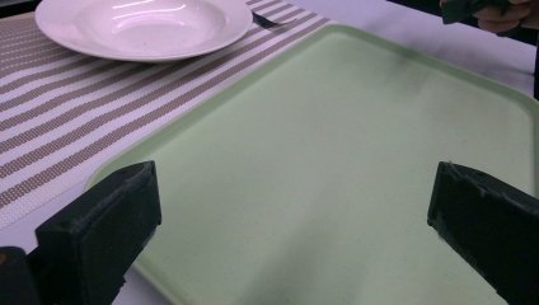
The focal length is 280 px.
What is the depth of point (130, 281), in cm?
14.5
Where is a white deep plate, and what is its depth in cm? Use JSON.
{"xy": [126, 29], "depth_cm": 31.7}
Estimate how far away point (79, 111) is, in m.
0.228
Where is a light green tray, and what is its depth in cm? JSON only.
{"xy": [298, 160], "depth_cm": 21.3}
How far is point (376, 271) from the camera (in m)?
0.161
